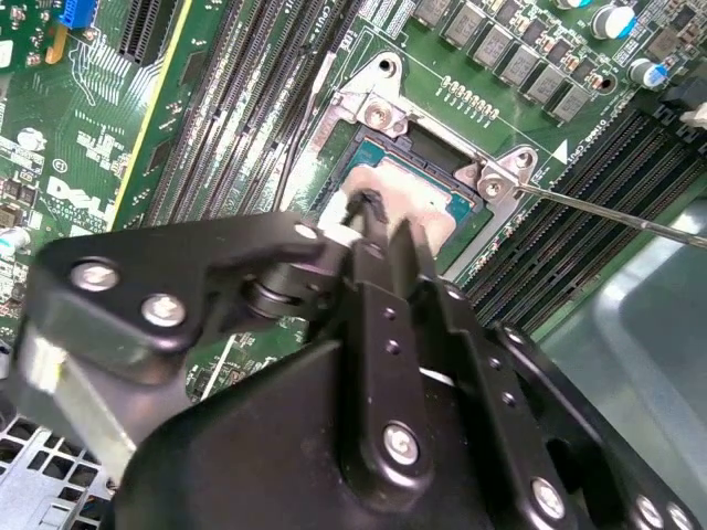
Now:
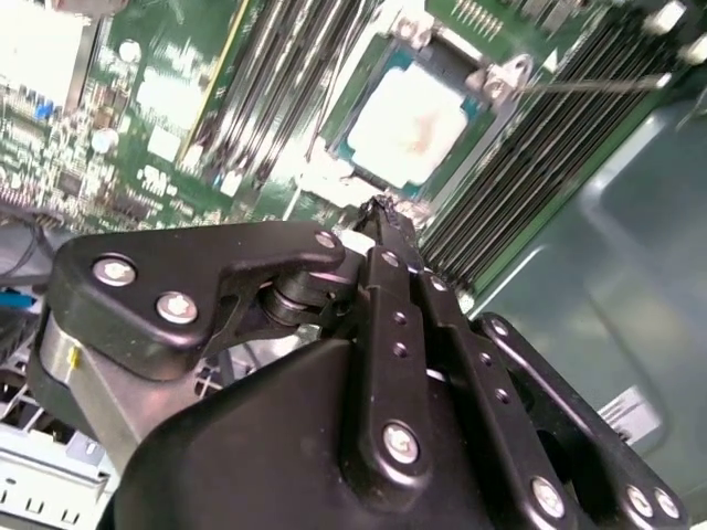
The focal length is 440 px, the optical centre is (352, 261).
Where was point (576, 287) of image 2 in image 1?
hidden
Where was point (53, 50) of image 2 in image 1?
out of view
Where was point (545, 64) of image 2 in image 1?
[553, 156]
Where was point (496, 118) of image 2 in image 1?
[493, 217]
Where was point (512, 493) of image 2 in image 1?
on the gripper
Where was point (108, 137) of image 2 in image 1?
[16, 236]
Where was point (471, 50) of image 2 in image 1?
[460, 141]
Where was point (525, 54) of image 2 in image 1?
[529, 145]
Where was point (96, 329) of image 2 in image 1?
on the gripper
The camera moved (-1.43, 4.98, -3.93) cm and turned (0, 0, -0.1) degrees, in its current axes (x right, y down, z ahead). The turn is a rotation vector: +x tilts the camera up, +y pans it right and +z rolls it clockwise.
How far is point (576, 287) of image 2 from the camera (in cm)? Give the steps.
Match in image 1: hidden, so can't triangulate
Depth ≈ 19.3 cm
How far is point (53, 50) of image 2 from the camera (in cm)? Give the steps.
Match in image 1: out of view, so can't triangulate
Depth ≈ 18.5 cm
